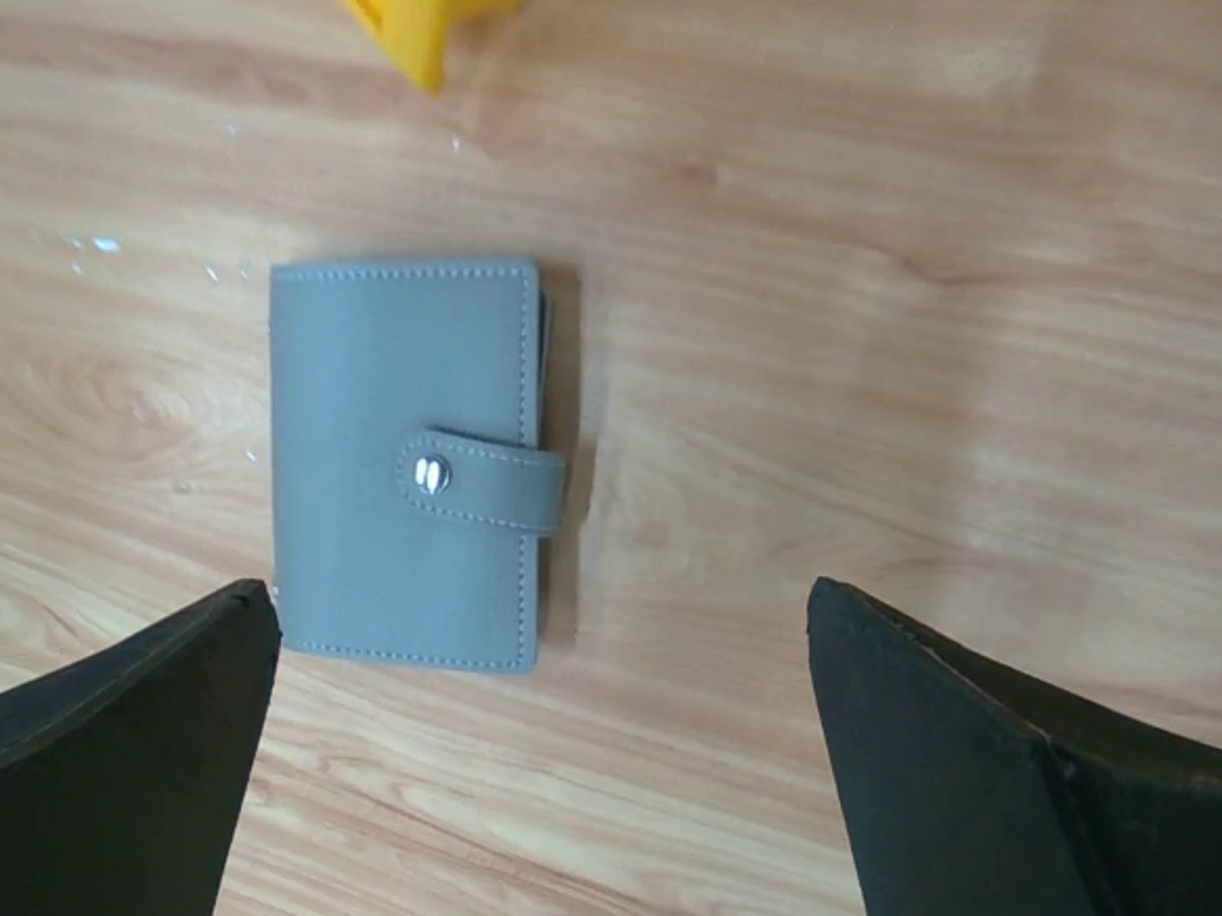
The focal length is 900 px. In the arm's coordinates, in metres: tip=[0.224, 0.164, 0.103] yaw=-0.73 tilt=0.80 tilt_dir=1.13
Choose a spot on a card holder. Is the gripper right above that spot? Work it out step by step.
Card holder: at (409, 462)
Going straight down, the gripper lands at: (620, 527)
Gap right in the picture ≈ -0.049 m
Gap up in the picture ≈ 0.018 m
Picture right, in the arm's axes = (cos(yaw), sin(yaw)) = (cos(-0.73), sin(-0.73)) = (0.745, -0.667)
Picture up, in the arm's axes = (-sin(yaw), cos(yaw)) = (0.667, 0.745)
Move = gap right × picture right + gap up × picture up = -0.049 × (0.745, -0.667) + 0.018 × (0.667, 0.745) = (-0.024, 0.046) m
New position = tip + move = (0.224, 0.164) + (-0.024, 0.046) = (0.200, 0.210) m
Length of the move = √((-0.024)² + 0.046²) = 0.052 m
Lined up (within 0.02 m)? 0.052 ≥ 0.02, so no
